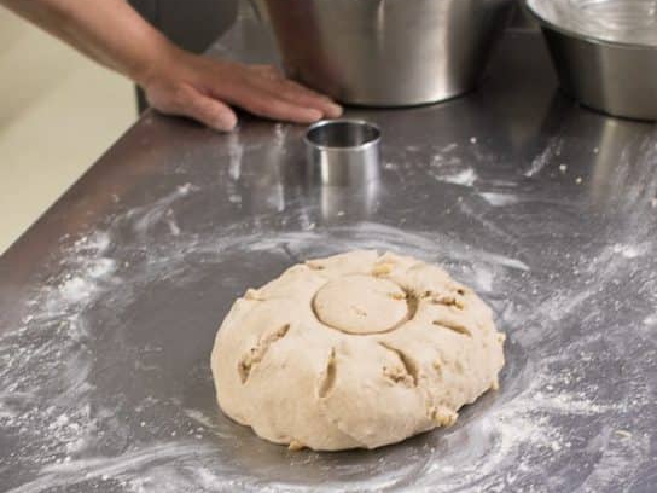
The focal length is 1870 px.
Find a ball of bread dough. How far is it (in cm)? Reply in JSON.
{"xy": [355, 353], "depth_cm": 138.7}
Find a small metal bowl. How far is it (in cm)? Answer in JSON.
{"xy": [643, 47], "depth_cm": 174.1}
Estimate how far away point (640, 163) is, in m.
1.736
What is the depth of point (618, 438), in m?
1.353
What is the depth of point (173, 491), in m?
1.333
